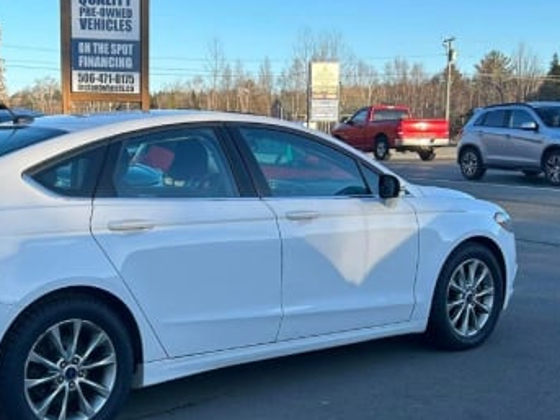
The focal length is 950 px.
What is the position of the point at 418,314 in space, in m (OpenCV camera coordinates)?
(0.89, 0.68, 6.24)

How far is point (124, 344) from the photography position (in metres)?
4.66

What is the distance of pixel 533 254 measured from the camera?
11.4 meters

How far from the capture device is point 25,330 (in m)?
4.28

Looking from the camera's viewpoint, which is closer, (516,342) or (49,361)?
(49,361)

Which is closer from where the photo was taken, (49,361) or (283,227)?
(49,361)

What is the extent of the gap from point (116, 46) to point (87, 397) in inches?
513

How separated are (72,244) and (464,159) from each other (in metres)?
20.4

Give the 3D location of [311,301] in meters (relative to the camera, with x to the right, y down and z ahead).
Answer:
(0.18, 0.53, 5.54)

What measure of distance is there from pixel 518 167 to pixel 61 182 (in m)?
19.2

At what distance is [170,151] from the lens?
16.9ft

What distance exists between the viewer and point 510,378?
594cm

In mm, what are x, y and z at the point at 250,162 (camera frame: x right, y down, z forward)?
(-172, -267, 5465)

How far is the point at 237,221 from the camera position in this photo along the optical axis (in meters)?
5.18

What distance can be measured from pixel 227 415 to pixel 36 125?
75.0 inches

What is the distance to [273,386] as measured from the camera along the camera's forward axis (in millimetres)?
5635

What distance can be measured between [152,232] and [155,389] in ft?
4.00

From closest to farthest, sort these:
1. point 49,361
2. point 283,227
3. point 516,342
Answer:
point 49,361
point 283,227
point 516,342

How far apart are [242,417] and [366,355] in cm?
153

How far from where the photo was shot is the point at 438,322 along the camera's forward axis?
6364 millimetres

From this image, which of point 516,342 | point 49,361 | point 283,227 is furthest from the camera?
point 516,342

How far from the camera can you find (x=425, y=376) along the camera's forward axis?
19.4 feet

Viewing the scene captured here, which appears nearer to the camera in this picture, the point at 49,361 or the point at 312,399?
the point at 49,361
